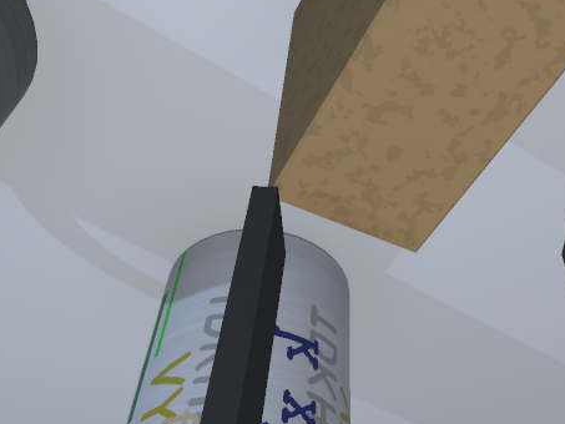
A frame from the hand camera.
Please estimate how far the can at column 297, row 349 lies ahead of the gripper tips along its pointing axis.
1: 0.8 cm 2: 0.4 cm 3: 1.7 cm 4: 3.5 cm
4
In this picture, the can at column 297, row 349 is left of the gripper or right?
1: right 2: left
2
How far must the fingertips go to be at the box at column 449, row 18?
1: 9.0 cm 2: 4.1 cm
2
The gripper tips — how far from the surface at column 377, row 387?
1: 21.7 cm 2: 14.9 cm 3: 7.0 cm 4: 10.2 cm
1
